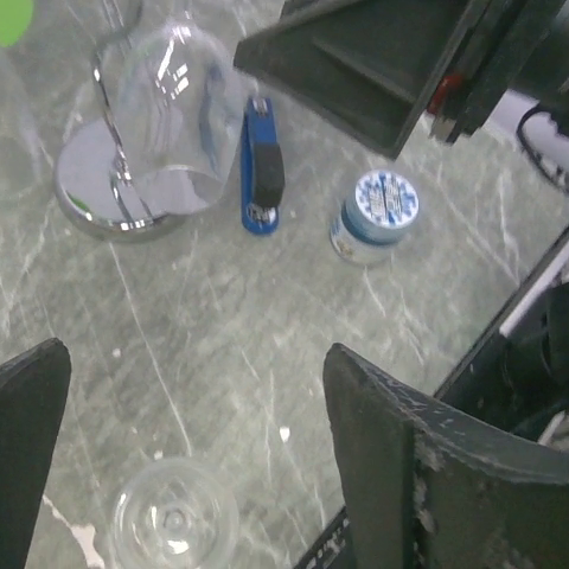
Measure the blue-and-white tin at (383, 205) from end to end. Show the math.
Physical span ≈ 9.0 cm
Edges: (345, 257), (405, 178)
Span in pixels = √((405 - 345)² + (257 - 178)²) = 99 px
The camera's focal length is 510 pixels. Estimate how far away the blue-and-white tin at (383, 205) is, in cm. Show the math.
Depth = focal length · physical span / span in pixels = 510 · 9.0 / 99 = 46.4 cm
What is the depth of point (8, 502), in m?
0.104
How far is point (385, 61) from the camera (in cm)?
18.9
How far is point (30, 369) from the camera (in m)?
0.117
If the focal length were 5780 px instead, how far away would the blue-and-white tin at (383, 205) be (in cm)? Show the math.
Depth = focal length · physical span / span in pixels = 5780 · 9.0 / 99 = 525.5 cm
